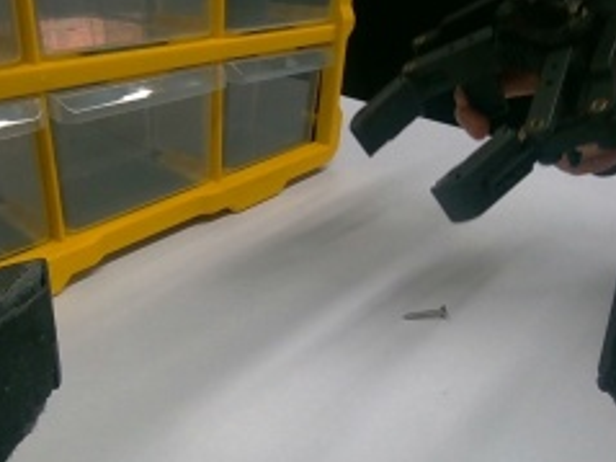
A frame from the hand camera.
**What is the distance between the camera and the spot at pixel column 194, row 50?
A. 32 cm
B. 54 cm**
A.

**For this photo, is the spot at pixel column 521, row 393 or the small screw located at column 426, row 313 closer to the camera?
A. the small screw located at column 426, row 313
B. the spot at pixel column 521, row 393**
B.

**the depth at the spot at pixel column 447, row 388?
A. 13 cm
B. 7 cm
C. 27 cm**
C.

**I'd like to know the distance between the spot at pixel column 521, row 393 and the spot at pixel column 565, row 326.
A. 7 cm
B. 13 cm**
A.

**Between the spot at pixel column 565, row 326 and the spot at pixel column 439, row 187, which is further from where the shot was taken?
A. the spot at pixel column 439, row 187
B. the spot at pixel column 565, row 326**
B.

**the depth at the spot at pixel column 462, row 326?
A. 31 cm
B. 4 cm
C. 8 cm
D. 15 cm**
A.

**How long would a straight line from the small screw located at column 426, row 313 to the spot at pixel column 194, row 50 be?
A. 12 cm
B. 20 cm**
B.

**Estimate the distance from the camera to the spot at pixel column 207, row 9.
A. 8 cm
B. 33 cm
C. 68 cm
D. 16 cm**
B.

